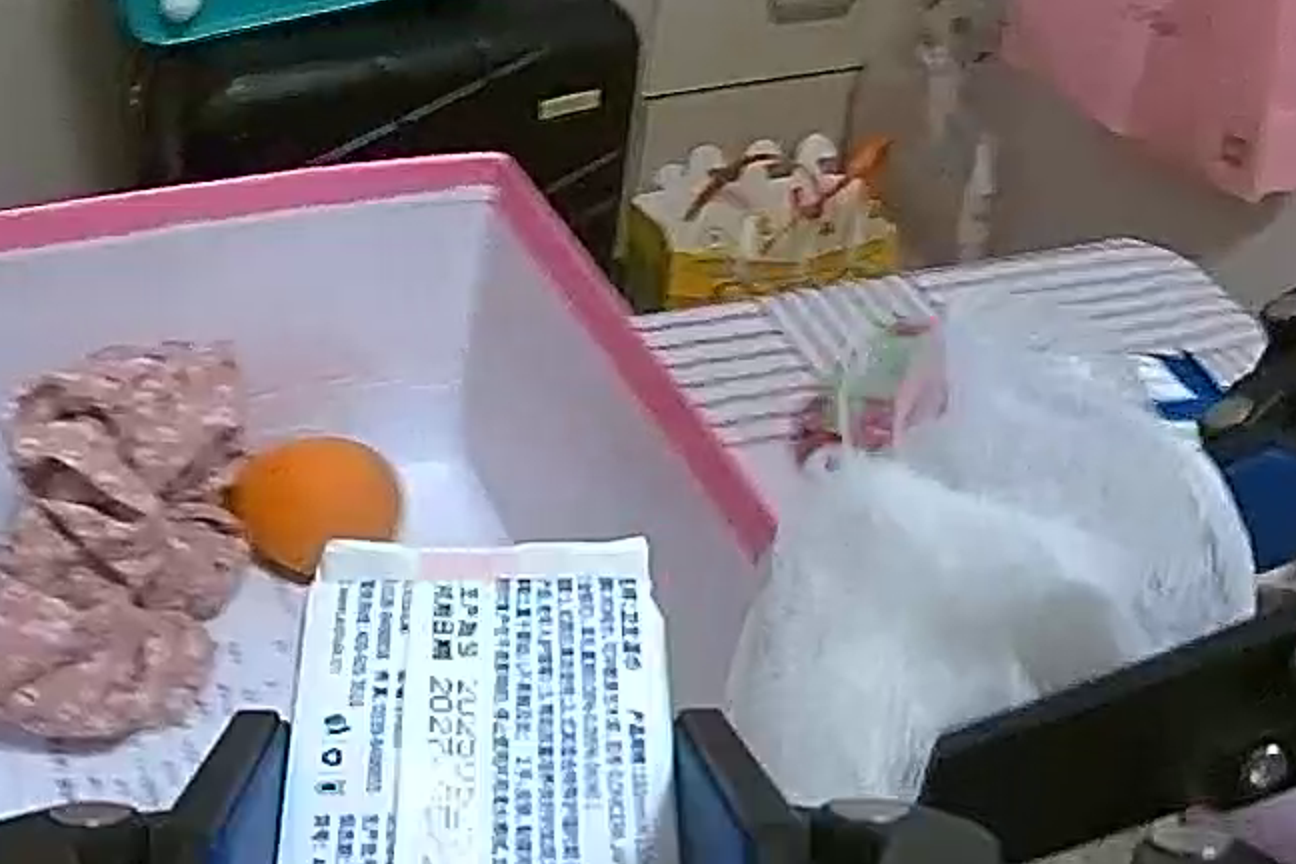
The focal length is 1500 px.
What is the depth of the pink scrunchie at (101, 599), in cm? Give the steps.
Physical size ≈ 10.3 cm
Edge pixels: (88, 751), (143, 346)
Size in pixels = √((143 − 88)² + (751 − 346)²) = 409 px
Distance = focal length × physical size ÷ size in pixels = 1500 × 10.3 ÷ 409 = 37.8 cm
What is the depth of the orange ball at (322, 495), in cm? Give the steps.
Physical size ≈ 4.6 cm
Edge pixels: (243, 534), (390, 462)
Size in pixels = √((390 − 243)² + (534 − 462)²) = 164 px
Distance = focal length × physical size ÷ size in pixels = 1500 × 4.6 ÷ 164 = 42.1 cm
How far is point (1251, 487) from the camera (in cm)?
17.0
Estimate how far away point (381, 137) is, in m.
1.00
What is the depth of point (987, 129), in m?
1.38
